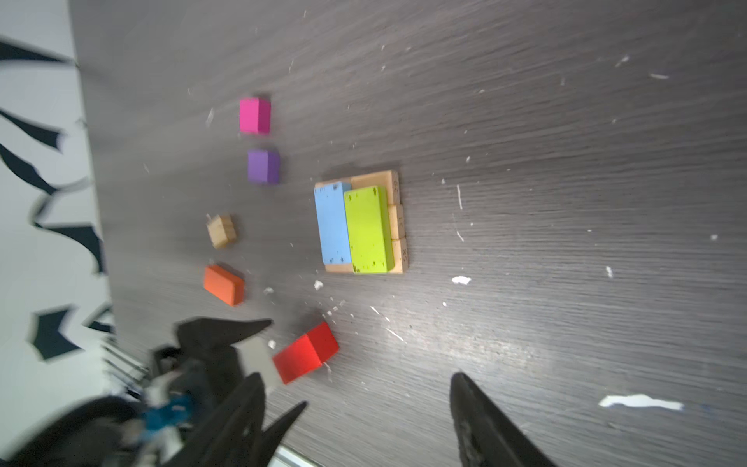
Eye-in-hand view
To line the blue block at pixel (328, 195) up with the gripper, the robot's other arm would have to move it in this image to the right.
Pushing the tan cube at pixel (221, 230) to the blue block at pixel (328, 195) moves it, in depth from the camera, closer
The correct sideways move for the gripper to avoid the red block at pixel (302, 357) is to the right.
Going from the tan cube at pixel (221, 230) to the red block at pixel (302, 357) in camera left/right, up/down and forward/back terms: 11.1 cm to the right, 11.1 cm down and 7.0 cm back.
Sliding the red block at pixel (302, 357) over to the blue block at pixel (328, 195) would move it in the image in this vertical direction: up.
